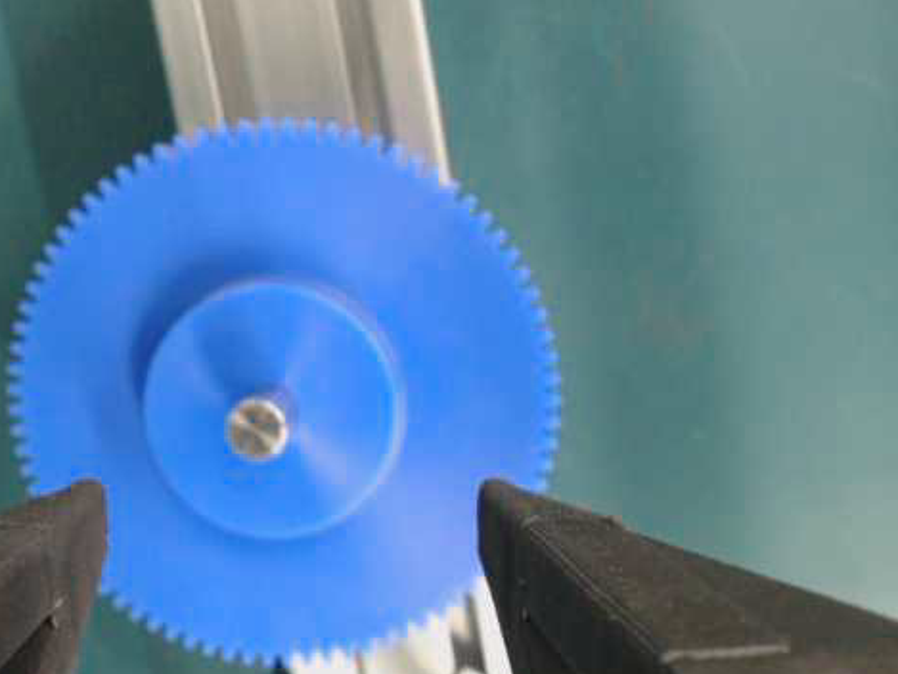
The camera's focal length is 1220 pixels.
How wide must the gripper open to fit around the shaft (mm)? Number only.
12
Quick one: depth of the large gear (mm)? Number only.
259
